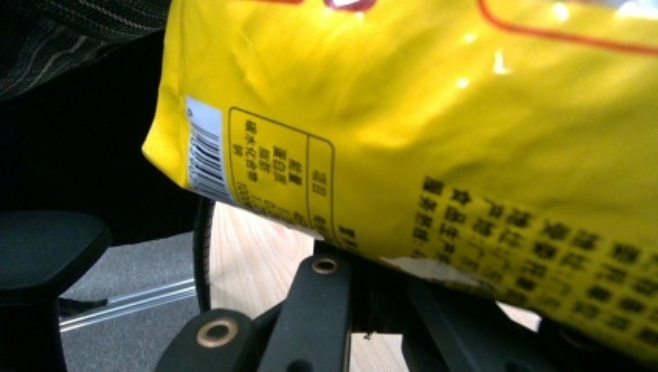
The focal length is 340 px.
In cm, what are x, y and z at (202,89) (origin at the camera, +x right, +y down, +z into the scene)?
(-2.6, -2.0, 7.0)

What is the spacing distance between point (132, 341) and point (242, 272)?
97.7 cm

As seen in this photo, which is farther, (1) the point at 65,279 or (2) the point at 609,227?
(1) the point at 65,279

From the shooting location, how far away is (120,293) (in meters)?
1.178

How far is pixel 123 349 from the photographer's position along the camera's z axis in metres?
0.988

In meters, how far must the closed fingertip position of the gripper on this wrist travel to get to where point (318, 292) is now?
0.049

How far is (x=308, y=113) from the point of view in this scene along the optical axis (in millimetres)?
59

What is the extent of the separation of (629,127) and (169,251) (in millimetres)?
1505

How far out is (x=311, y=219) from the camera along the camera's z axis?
0.071 meters

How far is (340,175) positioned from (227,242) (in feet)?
0.926

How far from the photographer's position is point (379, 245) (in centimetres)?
6.6

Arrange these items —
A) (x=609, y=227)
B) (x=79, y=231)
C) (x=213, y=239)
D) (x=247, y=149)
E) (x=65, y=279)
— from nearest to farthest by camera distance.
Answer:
(x=609, y=227), (x=247, y=149), (x=65, y=279), (x=79, y=231), (x=213, y=239)

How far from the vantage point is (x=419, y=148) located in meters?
0.051

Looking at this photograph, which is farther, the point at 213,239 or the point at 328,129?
the point at 213,239

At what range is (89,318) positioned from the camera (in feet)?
3.581

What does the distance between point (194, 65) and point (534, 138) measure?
2.48 inches

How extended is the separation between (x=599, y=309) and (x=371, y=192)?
0.037m

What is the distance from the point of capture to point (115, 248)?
1399mm

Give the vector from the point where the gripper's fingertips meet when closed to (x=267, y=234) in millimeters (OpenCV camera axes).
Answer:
(-67, 38, 211)

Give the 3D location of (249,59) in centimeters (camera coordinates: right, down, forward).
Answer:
(-1.4, -2.3, 6.2)

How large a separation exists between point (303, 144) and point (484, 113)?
3.1 centimetres

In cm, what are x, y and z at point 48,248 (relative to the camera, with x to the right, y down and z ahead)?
(-21.0, 4.7, 25.2)

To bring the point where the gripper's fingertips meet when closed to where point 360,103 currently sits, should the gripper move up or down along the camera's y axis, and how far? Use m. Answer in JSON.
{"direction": "up", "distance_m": 0.022}

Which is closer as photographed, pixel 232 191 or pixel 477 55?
pixel 477 55

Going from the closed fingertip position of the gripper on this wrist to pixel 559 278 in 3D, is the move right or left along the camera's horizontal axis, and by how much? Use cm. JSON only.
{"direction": "right", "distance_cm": 2.5}

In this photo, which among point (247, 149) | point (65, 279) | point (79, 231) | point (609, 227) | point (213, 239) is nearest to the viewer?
point (609, 227)

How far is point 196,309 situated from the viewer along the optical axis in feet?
3.643
